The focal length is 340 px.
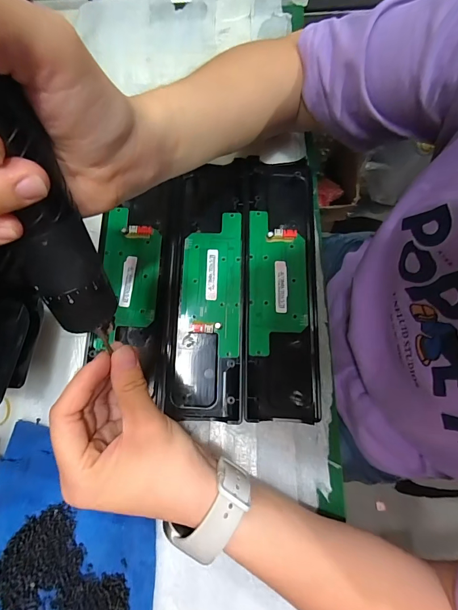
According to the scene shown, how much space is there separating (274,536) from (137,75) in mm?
448

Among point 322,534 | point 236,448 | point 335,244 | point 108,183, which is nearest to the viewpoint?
point 108,183

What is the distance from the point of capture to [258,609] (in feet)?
0.941

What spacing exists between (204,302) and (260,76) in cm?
18.5

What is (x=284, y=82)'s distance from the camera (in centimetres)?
25.7

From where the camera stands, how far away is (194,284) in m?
0.322

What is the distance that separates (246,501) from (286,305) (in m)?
0.163

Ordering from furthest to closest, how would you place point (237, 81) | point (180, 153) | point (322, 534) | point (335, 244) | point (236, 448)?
point (335, 244), point (236, 448), point (322, 534), point (237, 81), point (180, 153)

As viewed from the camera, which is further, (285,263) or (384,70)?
(285,263)

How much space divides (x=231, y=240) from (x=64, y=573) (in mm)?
313

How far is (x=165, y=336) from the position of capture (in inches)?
12.74

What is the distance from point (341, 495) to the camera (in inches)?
12.16

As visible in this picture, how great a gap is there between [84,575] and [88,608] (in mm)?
22

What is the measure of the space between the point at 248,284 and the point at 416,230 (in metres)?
0.140

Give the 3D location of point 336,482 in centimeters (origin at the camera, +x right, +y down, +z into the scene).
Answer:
(9.2, 15.3, 31.1)

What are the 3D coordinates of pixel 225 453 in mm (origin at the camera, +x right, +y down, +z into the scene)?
(-4, 127, 302)

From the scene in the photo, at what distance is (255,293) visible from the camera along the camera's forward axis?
1.044 feet

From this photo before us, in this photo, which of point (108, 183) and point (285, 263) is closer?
point (108, 183)

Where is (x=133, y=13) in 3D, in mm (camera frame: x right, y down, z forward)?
(-114, -344, 383)

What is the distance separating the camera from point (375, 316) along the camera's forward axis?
1.069ft

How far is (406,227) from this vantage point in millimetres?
278

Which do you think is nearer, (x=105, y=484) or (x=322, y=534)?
(x=105, y=484)

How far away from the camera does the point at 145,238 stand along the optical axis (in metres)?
0.326
